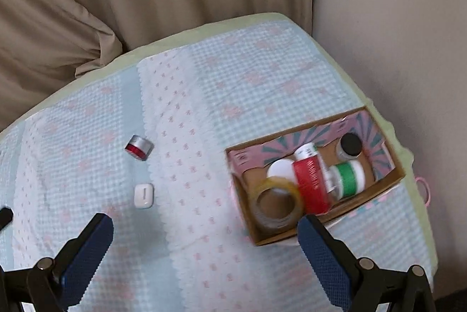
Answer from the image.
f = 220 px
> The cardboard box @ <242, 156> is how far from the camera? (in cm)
37.9 cm
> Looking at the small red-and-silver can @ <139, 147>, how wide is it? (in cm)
5.2 cm
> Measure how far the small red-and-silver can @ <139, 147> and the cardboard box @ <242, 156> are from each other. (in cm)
22.7 cm
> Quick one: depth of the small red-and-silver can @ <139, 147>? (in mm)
466 mm
